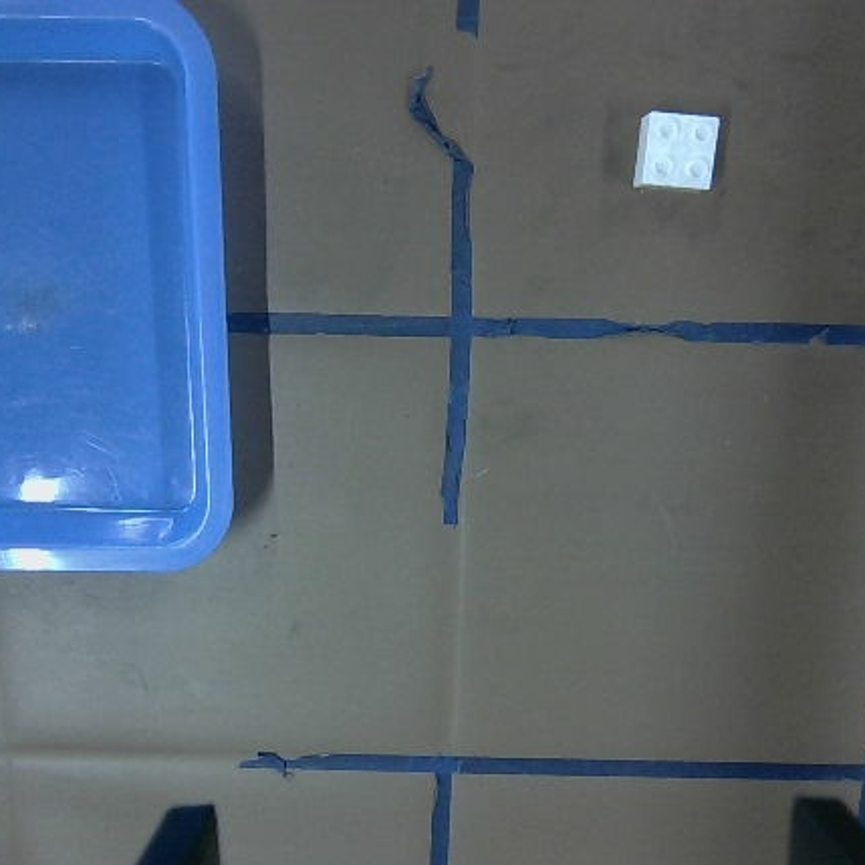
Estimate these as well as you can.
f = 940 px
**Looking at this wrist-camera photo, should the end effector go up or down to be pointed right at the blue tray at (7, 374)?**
Up.

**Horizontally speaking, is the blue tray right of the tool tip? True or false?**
False.

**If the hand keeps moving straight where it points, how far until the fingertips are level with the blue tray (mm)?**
Approx. 322 mm.

